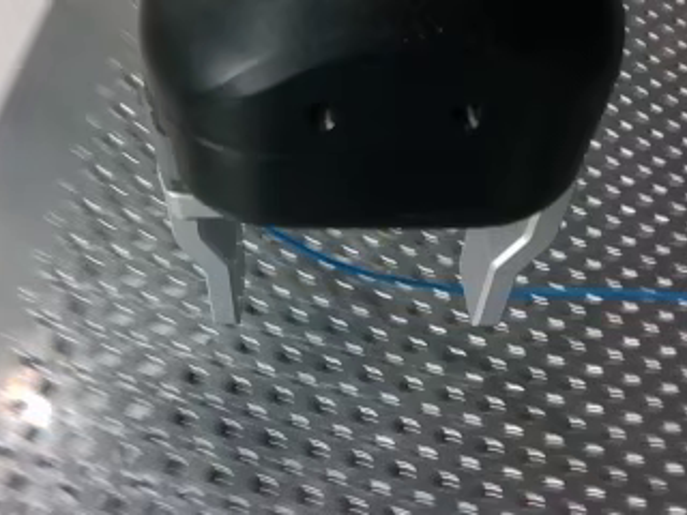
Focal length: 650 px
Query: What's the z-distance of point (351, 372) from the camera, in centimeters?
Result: I'd say 31.3cm.
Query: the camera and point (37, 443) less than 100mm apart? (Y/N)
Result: N.
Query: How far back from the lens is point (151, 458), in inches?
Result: Point (151, 458) sits about 11.1in away.
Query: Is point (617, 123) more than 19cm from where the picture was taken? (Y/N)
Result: Y.
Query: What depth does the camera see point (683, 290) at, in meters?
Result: Somewhere near 0.366m.
